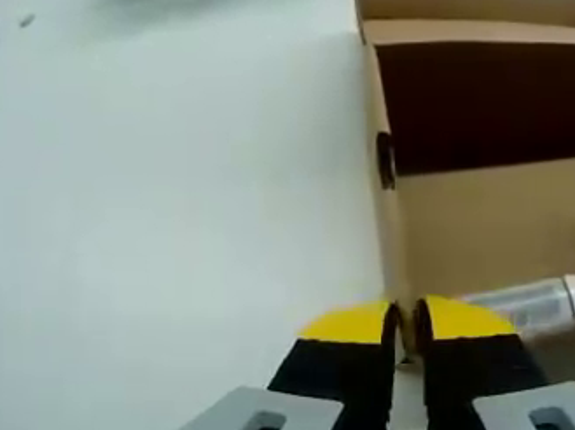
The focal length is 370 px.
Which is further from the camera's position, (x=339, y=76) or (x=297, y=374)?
(x=339, y=76)

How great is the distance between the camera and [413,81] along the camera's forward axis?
18.7 cm

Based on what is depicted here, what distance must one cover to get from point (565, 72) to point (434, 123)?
0.094m

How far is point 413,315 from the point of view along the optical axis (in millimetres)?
106

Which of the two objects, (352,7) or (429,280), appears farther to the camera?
(352,7)

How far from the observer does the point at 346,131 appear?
26.3 cm

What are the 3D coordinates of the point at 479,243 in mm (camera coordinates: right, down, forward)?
(112, 21, 198)

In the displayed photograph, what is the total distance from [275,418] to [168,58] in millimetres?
371

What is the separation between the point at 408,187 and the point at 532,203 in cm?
8.5

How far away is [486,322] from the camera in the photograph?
8.6 cm

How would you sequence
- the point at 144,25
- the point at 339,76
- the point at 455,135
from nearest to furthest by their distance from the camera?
the point at 455,135, the point at 339,76, the point at 144,25

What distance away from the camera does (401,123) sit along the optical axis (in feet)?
0.703

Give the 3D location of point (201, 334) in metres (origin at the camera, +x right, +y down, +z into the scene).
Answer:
(-0.055, 0.073, 0.214)

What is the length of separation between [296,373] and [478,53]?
18.4 centimetres

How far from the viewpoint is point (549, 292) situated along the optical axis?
0.149 m

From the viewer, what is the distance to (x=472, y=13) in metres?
0.274

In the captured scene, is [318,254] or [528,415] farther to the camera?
[318,254]

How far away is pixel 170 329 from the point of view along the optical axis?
0.717ft

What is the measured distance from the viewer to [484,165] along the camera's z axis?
22.3 cm

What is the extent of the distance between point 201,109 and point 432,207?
0.205 meters

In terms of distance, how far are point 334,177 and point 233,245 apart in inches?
3.22

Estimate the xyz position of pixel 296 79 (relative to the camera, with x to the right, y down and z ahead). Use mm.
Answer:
(4, -114, 301)

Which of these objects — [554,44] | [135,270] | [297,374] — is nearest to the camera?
[297,374]
